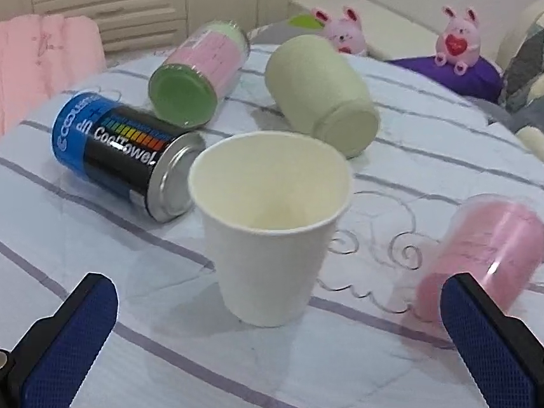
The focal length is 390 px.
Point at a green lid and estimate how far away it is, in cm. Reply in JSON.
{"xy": [183, 96], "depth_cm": 33.3}
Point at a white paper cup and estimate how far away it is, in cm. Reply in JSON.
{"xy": [272, 197], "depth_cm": 20.6}
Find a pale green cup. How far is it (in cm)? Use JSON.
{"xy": [314, 85], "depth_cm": 31.4}
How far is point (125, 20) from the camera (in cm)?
178.2
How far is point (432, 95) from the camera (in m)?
0.436
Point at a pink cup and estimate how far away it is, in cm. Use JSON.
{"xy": [494, 240], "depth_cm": 18.5}
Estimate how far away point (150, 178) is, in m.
0.229
